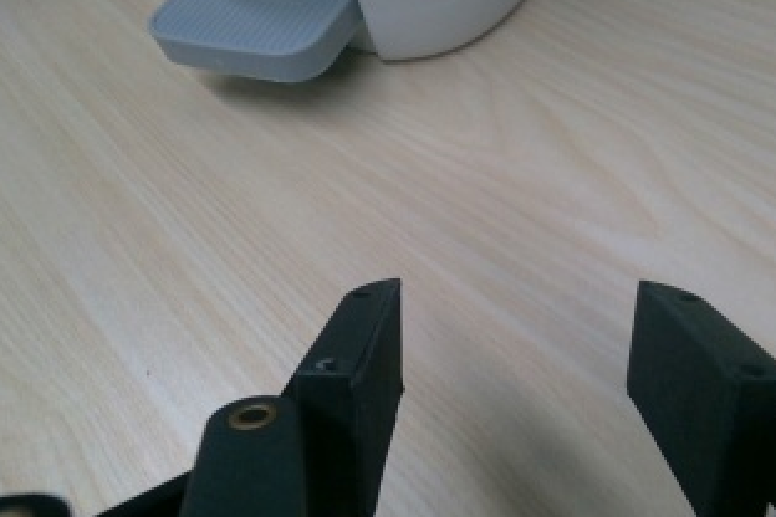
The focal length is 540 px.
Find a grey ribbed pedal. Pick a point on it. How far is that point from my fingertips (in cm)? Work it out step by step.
Where the fingertips would meet: at (507, 312), depth ≈ 11.2 cm
Grey ribbed pedal: at (269, 31), depth ≈ 17.5 cm
Ahead = object depth - fingertip depth = 17.5 - 11.2 = 6.3 cm
Right of the fingertips ≈ -7.2 cm
Down from the fingertips ≈ -8.8 cm
Straight-line distance = √(ahead² + right² + down²) = √(6.3² + (-7.2)² + (-8.8)²) = 13.0 cm
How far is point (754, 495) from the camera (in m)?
0.072
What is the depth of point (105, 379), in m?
0.152
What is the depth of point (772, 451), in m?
0.070
